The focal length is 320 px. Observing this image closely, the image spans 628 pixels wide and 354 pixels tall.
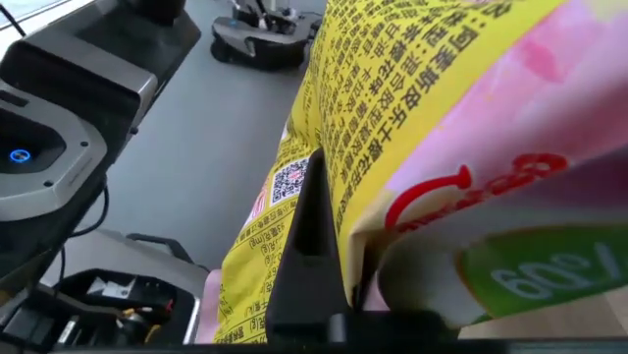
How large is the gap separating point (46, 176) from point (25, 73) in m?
0.16

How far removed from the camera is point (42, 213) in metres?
0.29

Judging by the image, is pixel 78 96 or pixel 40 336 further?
pixel 40 336

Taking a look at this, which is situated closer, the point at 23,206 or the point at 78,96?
the point at 23,206

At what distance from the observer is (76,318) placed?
69.7 cm

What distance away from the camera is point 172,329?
0.77 metres

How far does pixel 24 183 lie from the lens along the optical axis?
0.28 metres

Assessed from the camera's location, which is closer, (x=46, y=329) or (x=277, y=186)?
(x=277, y=186)

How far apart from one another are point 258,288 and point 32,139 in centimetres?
35.0

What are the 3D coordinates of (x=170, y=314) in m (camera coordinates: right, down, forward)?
(-0.356, 0.345, 0.797)

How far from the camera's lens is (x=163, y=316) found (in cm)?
79.2

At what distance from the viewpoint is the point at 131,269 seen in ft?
2.72

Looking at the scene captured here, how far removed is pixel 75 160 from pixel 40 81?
0.443 ft

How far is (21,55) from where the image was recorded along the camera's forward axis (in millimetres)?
364

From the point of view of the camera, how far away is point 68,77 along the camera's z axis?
0.38 m

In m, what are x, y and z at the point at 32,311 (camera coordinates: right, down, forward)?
(-0.583, 0.281, 0.663)

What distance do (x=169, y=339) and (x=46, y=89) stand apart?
0.63 m
